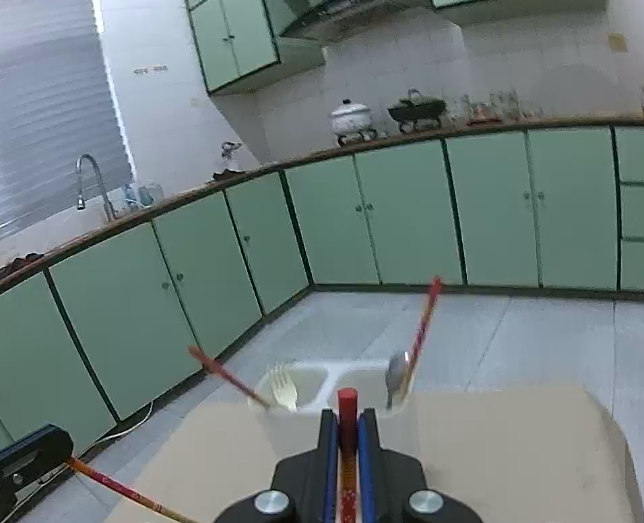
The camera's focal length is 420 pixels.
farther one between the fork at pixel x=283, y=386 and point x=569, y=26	point x=569, y=26
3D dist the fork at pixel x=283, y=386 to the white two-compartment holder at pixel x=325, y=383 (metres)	0.047
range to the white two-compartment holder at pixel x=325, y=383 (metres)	0.387
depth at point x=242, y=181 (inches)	81.4
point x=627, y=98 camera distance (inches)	60.3
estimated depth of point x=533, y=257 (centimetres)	165.2
